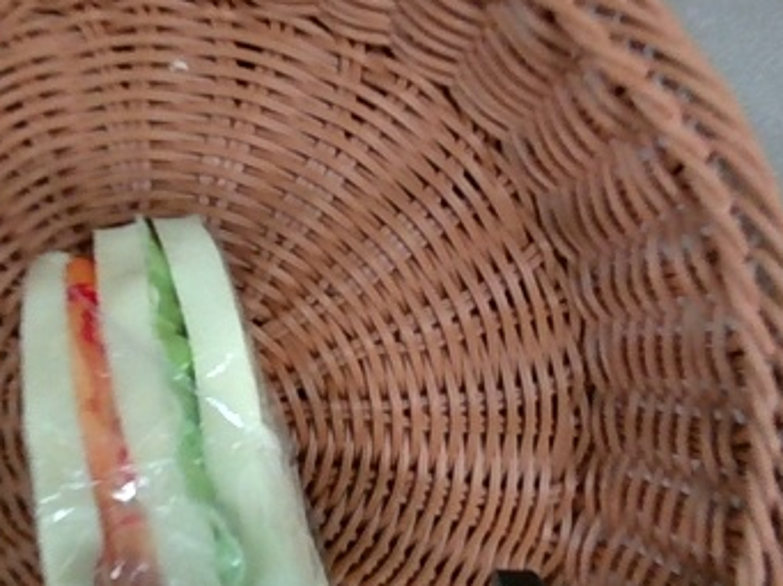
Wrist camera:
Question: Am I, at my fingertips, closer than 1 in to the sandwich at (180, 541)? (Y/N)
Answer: Y

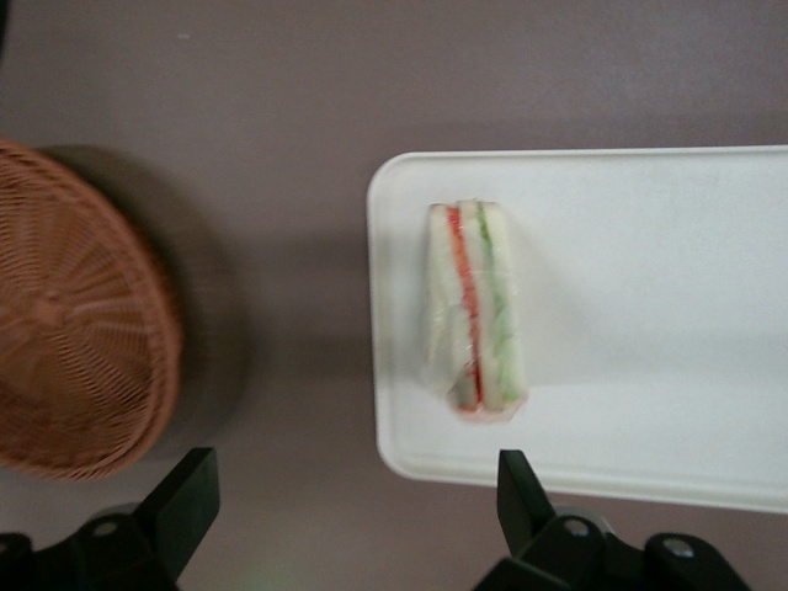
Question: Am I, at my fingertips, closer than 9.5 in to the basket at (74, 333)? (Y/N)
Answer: N

